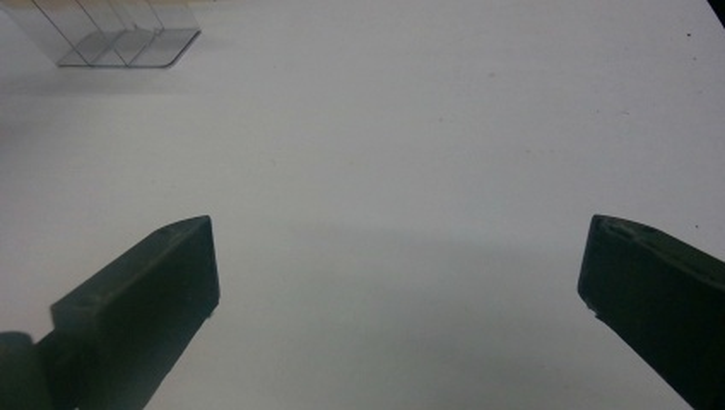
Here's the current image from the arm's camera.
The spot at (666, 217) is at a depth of 0.166 metres.
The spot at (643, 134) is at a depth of 0.196 metres.
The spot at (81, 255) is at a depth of 0.205 metres.
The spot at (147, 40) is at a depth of 0.333 metres.
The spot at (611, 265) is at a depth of 0.079 metres.
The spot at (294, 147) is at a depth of 0.230 metres.
